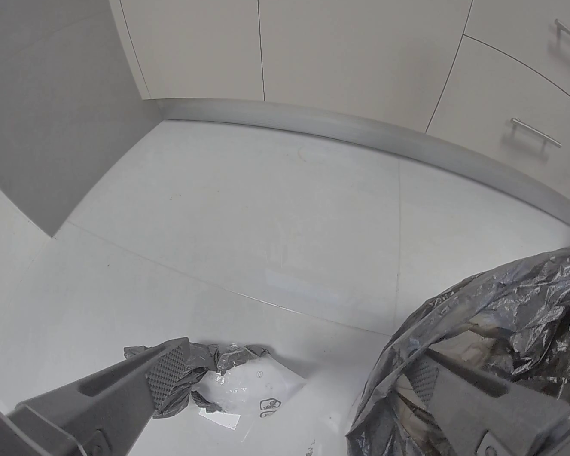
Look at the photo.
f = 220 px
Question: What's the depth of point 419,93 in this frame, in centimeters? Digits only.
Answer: 35.9

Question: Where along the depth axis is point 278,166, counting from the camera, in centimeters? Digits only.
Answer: 51.3

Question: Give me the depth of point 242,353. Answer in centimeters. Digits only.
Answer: 23.9

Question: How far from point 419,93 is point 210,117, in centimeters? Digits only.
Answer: 57.3

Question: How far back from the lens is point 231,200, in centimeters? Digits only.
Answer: 45.3

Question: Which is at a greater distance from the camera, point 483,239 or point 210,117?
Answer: point 210,117

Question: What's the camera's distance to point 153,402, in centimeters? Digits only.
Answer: 6.1

